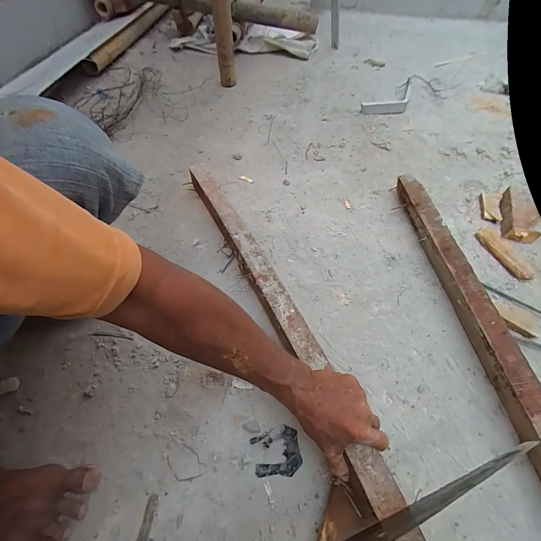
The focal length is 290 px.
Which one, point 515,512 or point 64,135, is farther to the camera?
point 515,512

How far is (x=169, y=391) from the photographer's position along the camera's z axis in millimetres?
457

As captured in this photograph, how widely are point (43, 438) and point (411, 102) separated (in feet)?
4.488

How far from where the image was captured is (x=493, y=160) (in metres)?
0.838

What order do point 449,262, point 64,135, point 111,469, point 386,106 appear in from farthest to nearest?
point 386,106 > point 449,262 > point 111,469 > point 64,135

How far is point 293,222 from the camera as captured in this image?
677mm

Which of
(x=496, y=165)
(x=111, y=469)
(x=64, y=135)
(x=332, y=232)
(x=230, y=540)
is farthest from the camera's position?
(x=496, y=165)

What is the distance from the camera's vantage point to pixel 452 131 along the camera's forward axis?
94.0cm

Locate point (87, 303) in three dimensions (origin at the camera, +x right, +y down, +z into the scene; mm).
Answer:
(-133, 24, 208)

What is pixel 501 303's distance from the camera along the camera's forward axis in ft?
1.792

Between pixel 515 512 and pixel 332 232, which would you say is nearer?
pixel 515 512

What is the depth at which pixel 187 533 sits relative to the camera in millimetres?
371

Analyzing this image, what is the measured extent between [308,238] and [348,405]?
0.393m

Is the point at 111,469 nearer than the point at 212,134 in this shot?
Yes

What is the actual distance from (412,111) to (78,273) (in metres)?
1.188

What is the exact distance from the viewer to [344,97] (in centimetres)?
109.0

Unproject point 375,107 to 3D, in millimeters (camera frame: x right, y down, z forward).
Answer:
(368, -570, 999)

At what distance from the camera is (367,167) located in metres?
0.810

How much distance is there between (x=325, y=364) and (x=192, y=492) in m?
0.253

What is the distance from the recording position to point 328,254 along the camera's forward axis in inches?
24.58

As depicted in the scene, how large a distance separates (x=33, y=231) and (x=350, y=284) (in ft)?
1.683

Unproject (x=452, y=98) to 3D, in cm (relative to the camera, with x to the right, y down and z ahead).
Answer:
(68.8, -65.0, 107.9)

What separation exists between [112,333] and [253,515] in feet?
1.205
